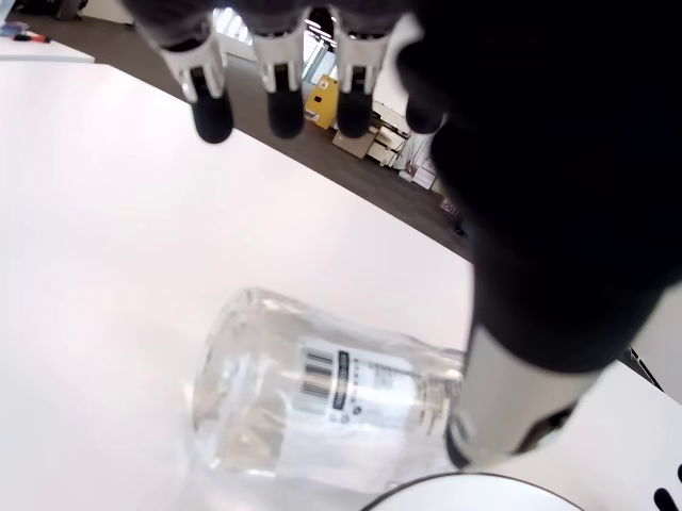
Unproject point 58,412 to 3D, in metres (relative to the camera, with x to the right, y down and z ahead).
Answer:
(-0.092, 0.051, 0.114)

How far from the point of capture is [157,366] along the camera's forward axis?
161mm

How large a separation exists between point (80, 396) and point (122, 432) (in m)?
0.020

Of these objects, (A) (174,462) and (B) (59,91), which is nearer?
(A) (174,462)

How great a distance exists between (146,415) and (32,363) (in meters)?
0.047

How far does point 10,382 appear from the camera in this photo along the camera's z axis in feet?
0.355

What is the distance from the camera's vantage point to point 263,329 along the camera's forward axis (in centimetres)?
11.7

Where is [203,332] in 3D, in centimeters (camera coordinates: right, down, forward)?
(-6.3, 3.5, 19.7)

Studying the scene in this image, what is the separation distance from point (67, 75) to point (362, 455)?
0.548 meters

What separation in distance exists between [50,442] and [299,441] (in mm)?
79

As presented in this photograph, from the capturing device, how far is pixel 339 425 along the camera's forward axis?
0.116m

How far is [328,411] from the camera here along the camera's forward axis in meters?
0.114

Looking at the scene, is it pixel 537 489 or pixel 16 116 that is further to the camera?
pixel 16 116

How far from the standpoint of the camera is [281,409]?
0.364 ft

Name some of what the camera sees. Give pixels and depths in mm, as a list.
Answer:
- bottle (329, 389): 114 mm

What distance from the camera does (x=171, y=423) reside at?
141 millimetres

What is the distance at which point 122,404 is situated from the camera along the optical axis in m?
0.135
